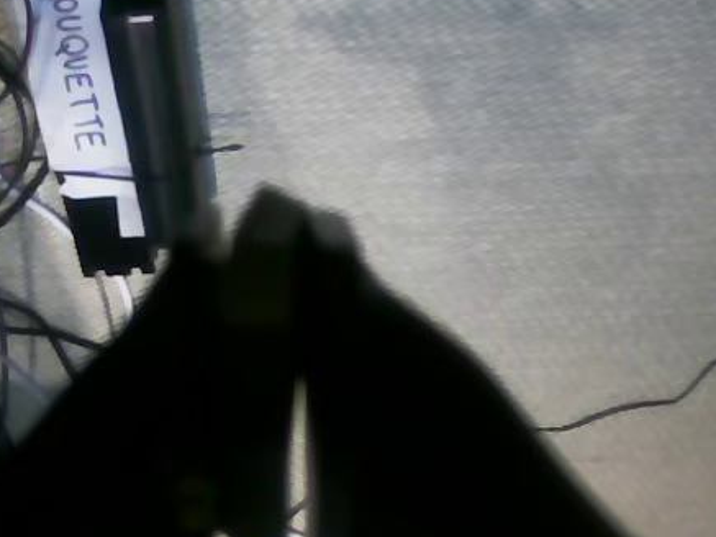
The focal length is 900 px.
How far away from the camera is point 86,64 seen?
23.97 inches

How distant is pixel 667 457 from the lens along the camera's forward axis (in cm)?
92.6

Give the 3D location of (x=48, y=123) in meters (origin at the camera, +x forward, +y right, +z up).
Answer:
(0.632, -0.222, 0.103)

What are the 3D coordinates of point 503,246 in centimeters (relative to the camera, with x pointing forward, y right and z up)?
(78.2, 12.1, 1.7)

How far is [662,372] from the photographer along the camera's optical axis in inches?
34.07

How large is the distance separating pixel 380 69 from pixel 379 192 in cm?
10.3

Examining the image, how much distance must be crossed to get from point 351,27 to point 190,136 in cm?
14.2

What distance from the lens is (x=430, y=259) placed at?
0.786 m

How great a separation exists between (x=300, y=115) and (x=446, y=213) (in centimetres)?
15.0

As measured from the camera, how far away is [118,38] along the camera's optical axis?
0.600 metres

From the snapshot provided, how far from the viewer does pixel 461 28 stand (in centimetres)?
67.7

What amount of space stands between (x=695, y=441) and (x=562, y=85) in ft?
1.357

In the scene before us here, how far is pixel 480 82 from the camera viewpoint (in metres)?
0.702

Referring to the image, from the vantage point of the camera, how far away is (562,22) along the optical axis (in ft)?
2.232

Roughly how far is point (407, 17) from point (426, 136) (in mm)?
97

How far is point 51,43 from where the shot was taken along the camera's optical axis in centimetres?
59.7

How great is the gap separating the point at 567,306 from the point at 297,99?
311 millimetres

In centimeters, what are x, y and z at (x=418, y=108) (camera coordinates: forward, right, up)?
(70.8, 4.4, 12.1)
